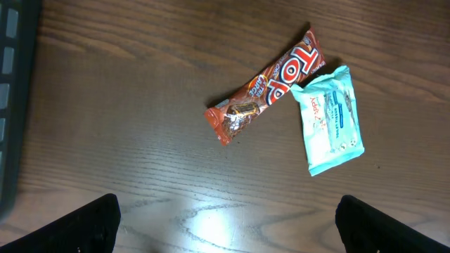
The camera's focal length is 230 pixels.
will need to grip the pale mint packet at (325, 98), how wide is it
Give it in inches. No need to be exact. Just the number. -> 3
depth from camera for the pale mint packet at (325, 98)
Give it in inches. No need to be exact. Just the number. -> 11
